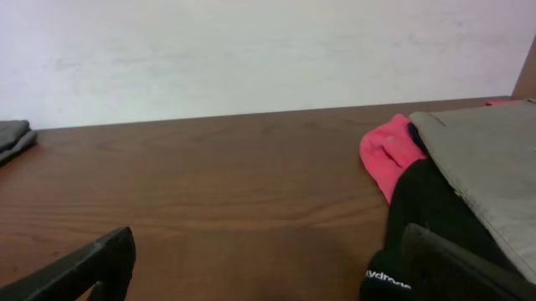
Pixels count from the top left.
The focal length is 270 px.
Compared with the jaws, is the white logo at <377, 275> on the left or the right? Return JSON. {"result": "right"}
Is the black garment at <427, 205> located at the right of the gripper, in this picture? Return JSON. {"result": true}
how much further does the gripper need to advance to be level with the white logo at <377, 275>
Answer in cm. Return JSON. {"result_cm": 11.0}
how far forward must the claw go to be level with the black garment at <427, 205>
Answer in cm. Return JSON. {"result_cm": 18.5}
